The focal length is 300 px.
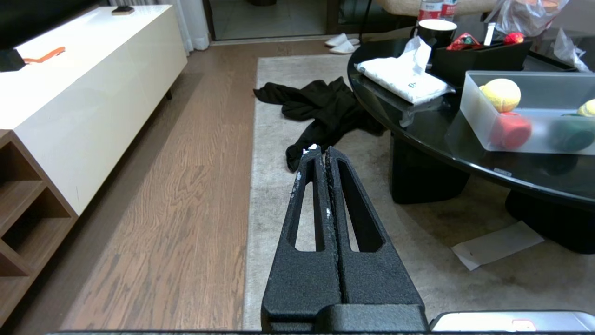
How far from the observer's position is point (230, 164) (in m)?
1.18

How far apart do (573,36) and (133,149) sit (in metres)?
1.60

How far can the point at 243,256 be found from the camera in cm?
87.1

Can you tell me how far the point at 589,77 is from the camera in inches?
22.37

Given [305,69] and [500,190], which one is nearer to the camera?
[500,190]

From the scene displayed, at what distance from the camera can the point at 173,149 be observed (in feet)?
4.16

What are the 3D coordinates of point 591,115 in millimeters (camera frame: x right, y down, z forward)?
(514, -99, 519)

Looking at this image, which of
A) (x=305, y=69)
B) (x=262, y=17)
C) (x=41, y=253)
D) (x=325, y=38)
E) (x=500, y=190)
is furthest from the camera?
(x=262, y=17)

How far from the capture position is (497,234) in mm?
881

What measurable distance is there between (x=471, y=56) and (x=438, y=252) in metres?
0.51

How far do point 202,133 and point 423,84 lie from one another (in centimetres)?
97.8

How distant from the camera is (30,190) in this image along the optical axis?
0.72 meters

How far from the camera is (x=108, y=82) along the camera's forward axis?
1.00 metres

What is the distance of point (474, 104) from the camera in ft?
1.85

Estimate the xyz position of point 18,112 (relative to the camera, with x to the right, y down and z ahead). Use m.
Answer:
(-0.623, -0.136, 0.696)

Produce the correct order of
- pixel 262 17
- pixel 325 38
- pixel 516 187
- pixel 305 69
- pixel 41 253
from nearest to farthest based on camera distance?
pixel 516 187, pixel 41 253, pixel 305 69, pixel 325 38, pixel 262 17

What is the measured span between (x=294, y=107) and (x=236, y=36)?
123.4 centimetres

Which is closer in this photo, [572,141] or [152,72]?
[572,141]

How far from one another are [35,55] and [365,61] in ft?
3.27

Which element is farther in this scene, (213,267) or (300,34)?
(300,34)

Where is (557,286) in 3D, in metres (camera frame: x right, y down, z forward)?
(0.667, 0.288, 0.762)

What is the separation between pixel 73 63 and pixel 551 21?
1.44m

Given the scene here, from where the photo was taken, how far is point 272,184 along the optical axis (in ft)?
3.56
